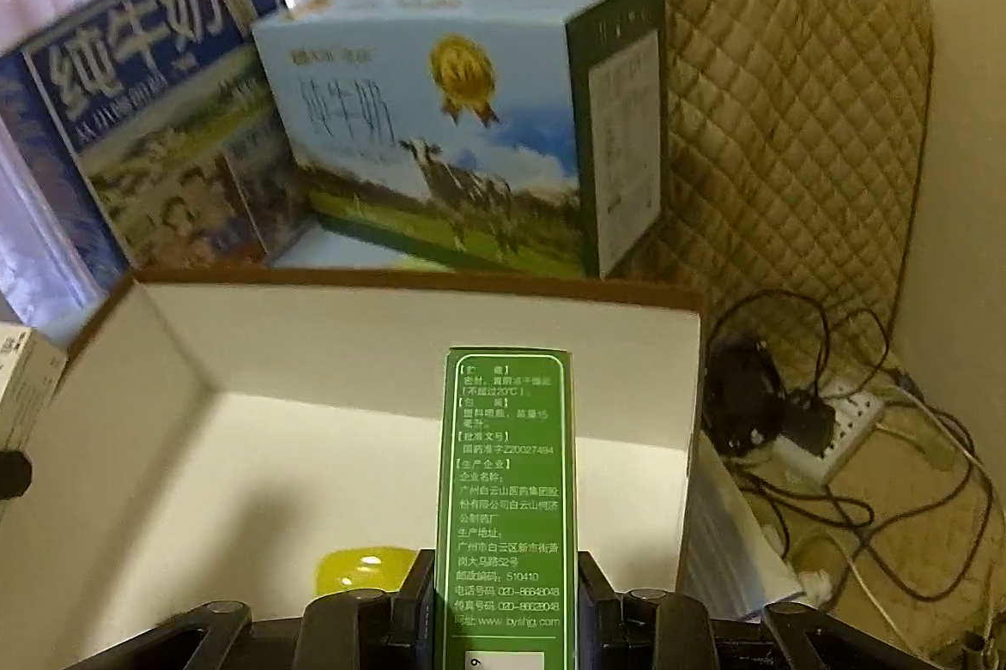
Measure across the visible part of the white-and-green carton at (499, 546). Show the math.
True size ~ 2.6 cm
Opposite edges: (438, 546), (575, 546)
Size in pixels = 575 - 438 = 137 px
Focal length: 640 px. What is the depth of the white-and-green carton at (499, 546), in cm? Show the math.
Depth = focal length * true size / size in pixels = 640 * 2.6 / 137 = 12.1 cm
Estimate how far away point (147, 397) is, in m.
0.38
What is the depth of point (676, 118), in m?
0.51
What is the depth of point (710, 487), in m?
0.33
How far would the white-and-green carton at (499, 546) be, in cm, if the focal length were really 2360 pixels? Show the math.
Depth = focal length * true size / size in pixels = 2360 * 2.6 / 137 = 44.8 cm
